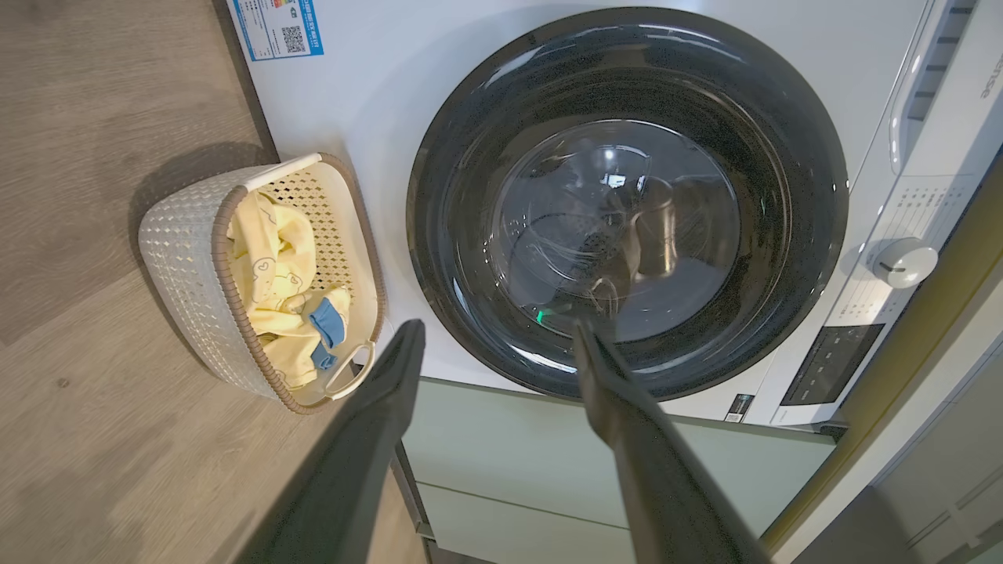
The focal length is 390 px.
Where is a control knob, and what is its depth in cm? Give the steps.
Location: (906, 262)
Endpoints: (888, 284), (919, 239)
Span in the image = √((919 − 888)² + (284 − 239)²) = 55 px
Actual span ≈ 5.6 cm
Distance = focal length × actual span ÷ span in the image = 390 × 5.6 ÷ 55 = 39.7 cm
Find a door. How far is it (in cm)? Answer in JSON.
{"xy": [628, 204], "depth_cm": 46.7}
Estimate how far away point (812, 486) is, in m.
0.616
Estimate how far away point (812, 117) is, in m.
0.337
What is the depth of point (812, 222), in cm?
38.0
